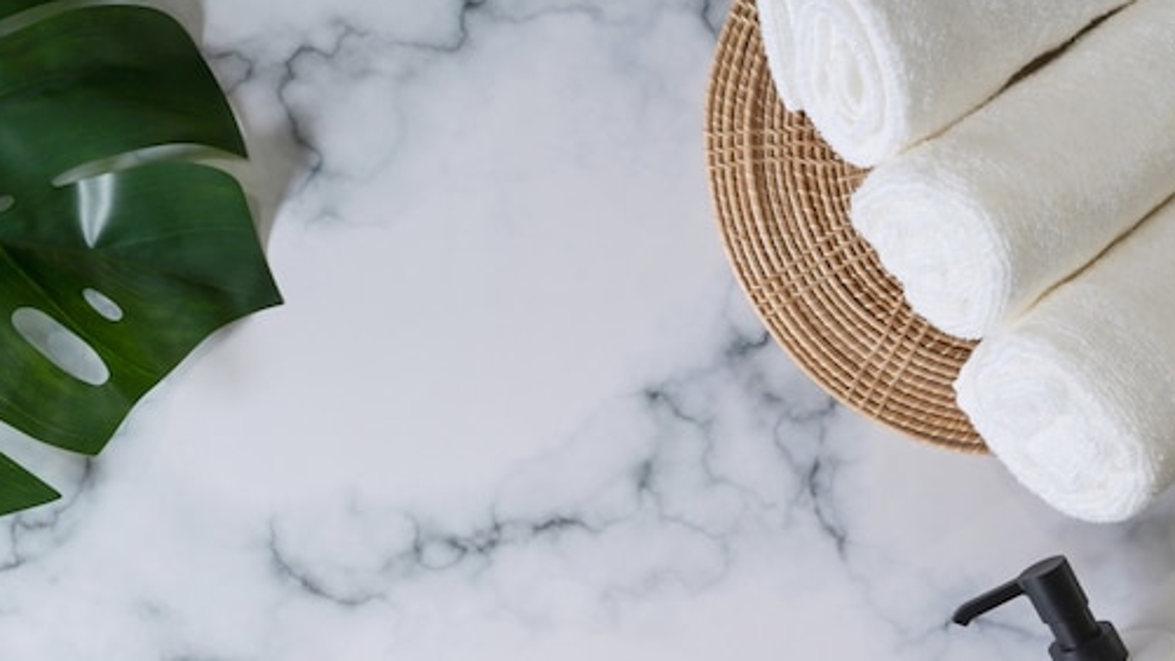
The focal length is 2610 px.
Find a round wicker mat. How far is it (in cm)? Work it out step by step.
Location: (819, 254)
Opposite edges: (721, 38), (946, 446)
Size in the image = √((946 − 721)² + (446 − 38)²) = 466 px
Physical size ≈ 19.8 cm
Depth = focal length × physical size / size in the image = 2610 × 19.8 / 466 = 110.9 cm
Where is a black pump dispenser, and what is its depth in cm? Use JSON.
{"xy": [1063, 617], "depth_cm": 108.9}
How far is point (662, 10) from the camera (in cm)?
114.3
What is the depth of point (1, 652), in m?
1.188
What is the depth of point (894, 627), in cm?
117.0
